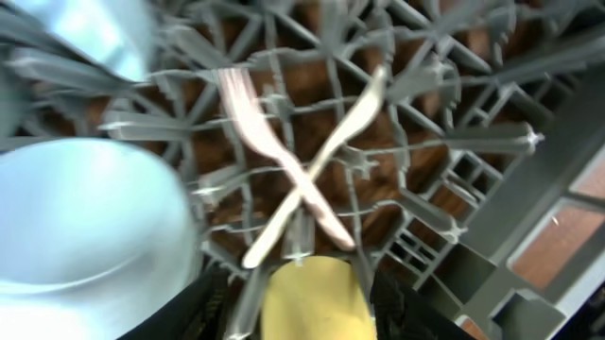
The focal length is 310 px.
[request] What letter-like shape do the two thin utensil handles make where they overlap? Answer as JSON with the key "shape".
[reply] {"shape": "X"}
[request] What's the camera depth reading for point (x=237, y=128)? I need it in cm.
[reply] Approx. 22.2 cm
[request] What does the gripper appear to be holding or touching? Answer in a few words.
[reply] a yellow object
[request] Need the farther of point (x=289, y=38) and point (x=32, y=70) from the camera.
[reply] Point (x=289, y=38)
[request] From where the camera sits, does point (x=228, y=240) lie nearer than the spot @ (x=354, y=124)?
[reply] No
[request] Give me the range from the camera to point (x=85, y=27). I need it in cm.
[reply] Approx. 19.5 cm
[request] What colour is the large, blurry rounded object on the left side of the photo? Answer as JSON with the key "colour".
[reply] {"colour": "light blue"}
